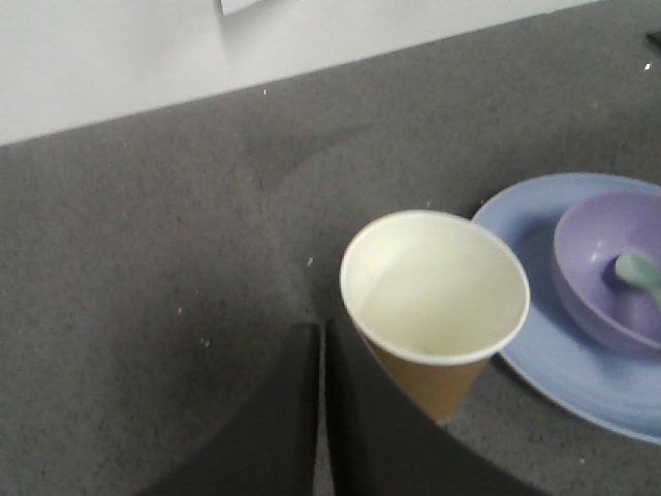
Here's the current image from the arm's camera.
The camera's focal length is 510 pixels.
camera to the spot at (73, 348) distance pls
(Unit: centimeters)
About 37.4 cm.

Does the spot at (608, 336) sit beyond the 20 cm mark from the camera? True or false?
True.

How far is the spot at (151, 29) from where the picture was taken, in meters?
About 0.526 m.

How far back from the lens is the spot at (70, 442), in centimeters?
About 32.9 cm.

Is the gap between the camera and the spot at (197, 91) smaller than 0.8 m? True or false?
True.

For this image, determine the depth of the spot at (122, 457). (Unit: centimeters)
About 32.1 cm.

